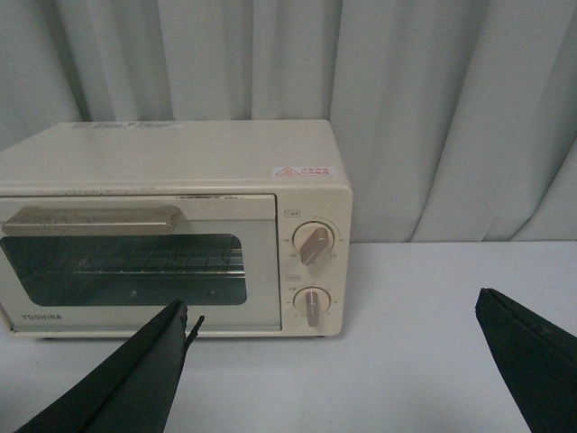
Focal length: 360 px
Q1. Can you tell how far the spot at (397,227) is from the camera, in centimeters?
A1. 56.4

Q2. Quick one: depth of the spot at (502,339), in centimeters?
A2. 9.0

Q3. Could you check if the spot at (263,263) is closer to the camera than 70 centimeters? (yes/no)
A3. Yes

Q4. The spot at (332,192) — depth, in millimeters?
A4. 292

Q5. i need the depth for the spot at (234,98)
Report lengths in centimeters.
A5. 45.0

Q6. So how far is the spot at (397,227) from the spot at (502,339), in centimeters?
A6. 48.9

